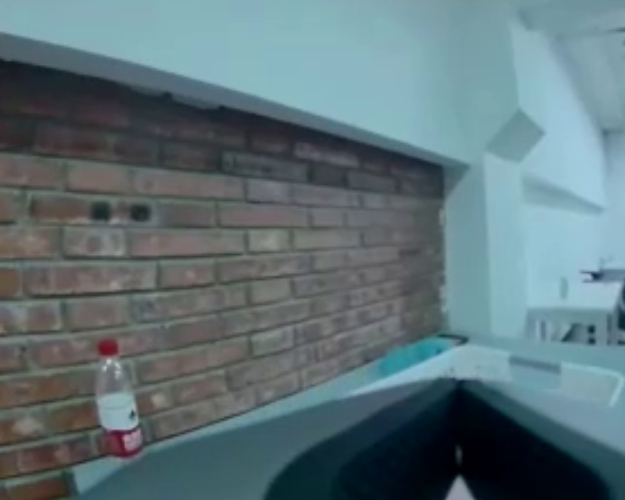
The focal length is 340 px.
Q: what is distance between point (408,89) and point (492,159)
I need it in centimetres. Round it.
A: roughly 51 centimeters
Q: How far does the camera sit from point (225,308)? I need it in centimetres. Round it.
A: roughly 79 centimeters
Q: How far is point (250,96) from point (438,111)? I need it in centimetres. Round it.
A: roughly 69 centimeters
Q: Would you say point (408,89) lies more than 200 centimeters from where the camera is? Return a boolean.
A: false
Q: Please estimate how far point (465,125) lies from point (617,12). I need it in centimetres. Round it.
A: roughly 250 centimeters
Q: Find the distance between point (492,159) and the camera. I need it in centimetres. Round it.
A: roughly 120 centimeters
